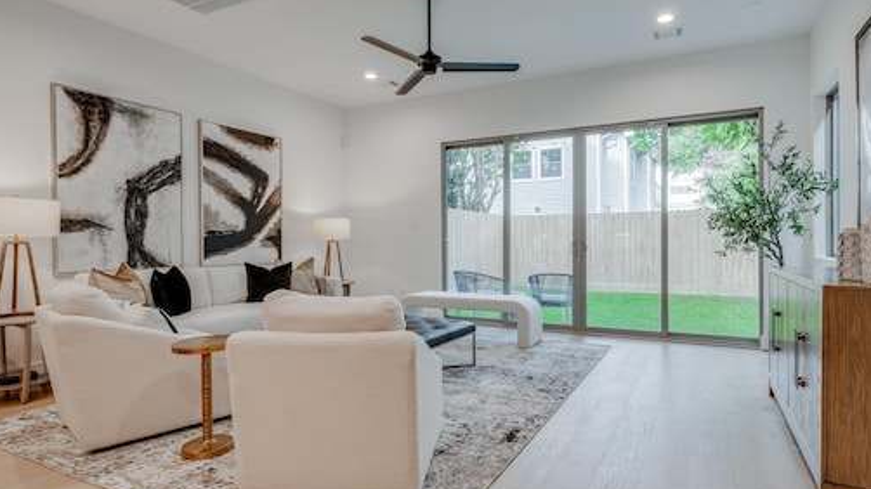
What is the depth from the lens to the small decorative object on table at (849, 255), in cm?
218.8
